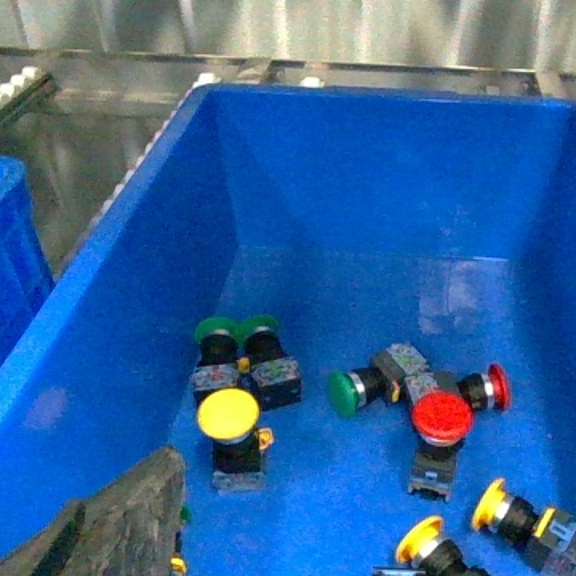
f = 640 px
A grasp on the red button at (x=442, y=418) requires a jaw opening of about 4.2 cm.
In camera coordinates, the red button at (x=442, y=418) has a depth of 43.6 cm.
